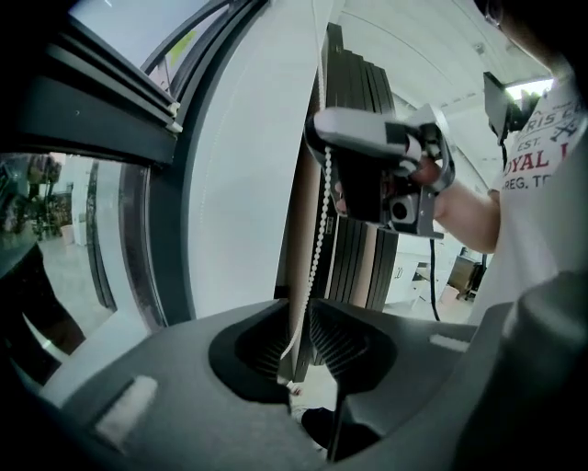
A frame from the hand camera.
Q: i need the depth for the point at column 378, row 229
I need it in cm. Round it. Answer in a sentence.
A: The estimated depth of the point at column 378, row 229 from the camera is 53 cm.
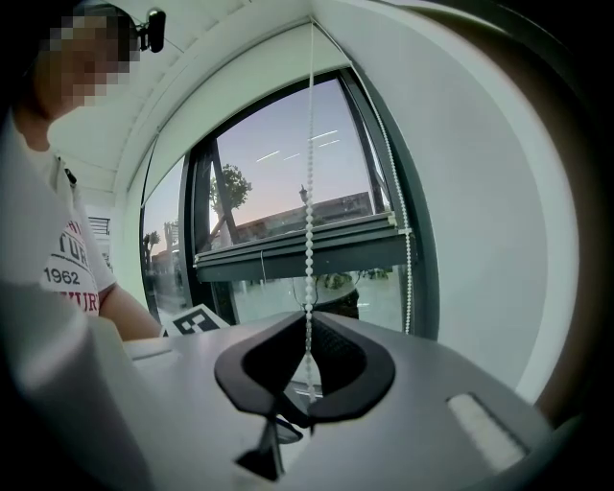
Q: i need the depth for the point at column 421, row 327
I need it in cm. Round it. Answer in a sentence.
A: The estimated depth of the point at column 421, row 327 from the camera is 31 cm.
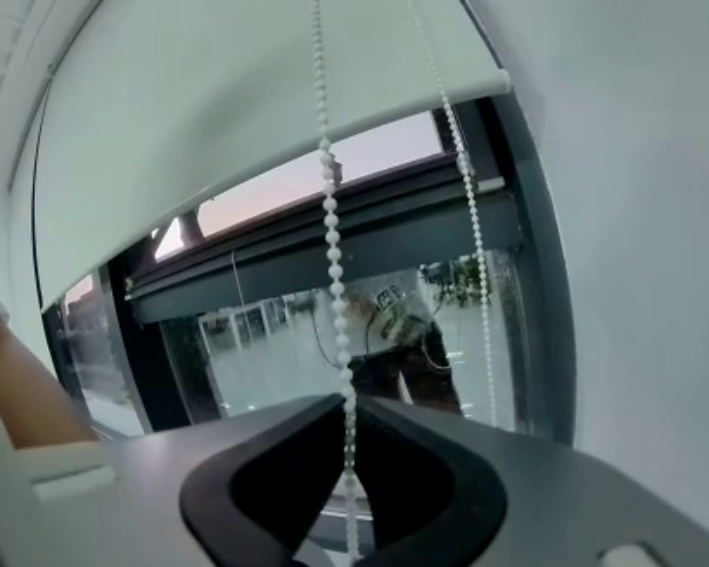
Q: i need the depth for the point at column 521, row 230
I need it in cm. Round it. Answer in a sentence.
A: The estimated depth of the point at column 521, row 230 from the camera is 29 cm.
